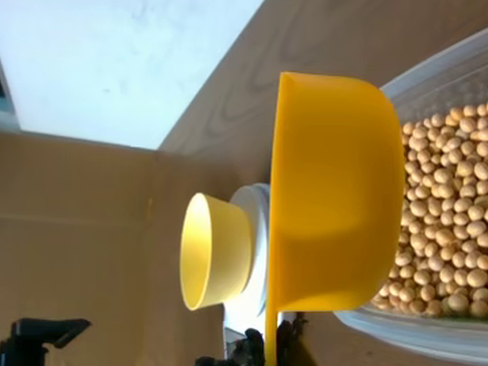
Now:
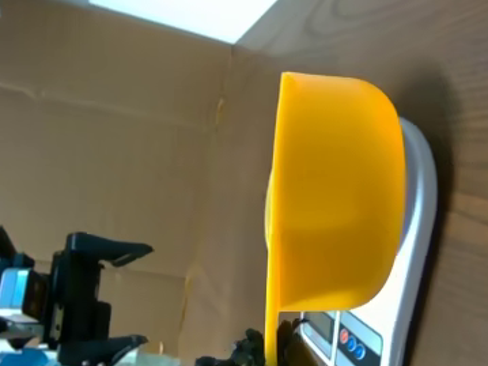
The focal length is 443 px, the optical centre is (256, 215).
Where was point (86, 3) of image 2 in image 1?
[17, 130]
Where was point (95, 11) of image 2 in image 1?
[27, 136]
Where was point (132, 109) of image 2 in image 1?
[68, 217]
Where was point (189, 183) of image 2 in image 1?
[129, 278]
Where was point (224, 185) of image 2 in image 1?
[160, 273]
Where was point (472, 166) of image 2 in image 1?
hidden
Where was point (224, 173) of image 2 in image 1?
[159, 262]
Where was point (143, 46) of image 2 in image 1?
[74, 161]
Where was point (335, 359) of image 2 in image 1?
out of view
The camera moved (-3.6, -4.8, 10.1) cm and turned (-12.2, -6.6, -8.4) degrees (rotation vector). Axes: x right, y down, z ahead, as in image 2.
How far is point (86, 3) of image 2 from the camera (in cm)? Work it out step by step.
Same point in image 1: (17, 130)
Lens distortion: small
Corrected for the turn = (17, 130) rotated by (12.2, 6.6, 8.4) degrees = (87, 2)
Shift in x = 87 - 86 = 1 px, too small to triangulate
Depth ≈ 102.6 cm
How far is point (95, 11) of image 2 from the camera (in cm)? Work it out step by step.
Same point in image 1: (27, 136)
Lens distortion: small
Corrected for the turn = (27, 136) rotated by (12.2, 6.6, 8.4) degrees = (96, 10)
Shift in x = 96 - 95 = 1 px, too small to triangulate
Depth ≈ 103.3 cm
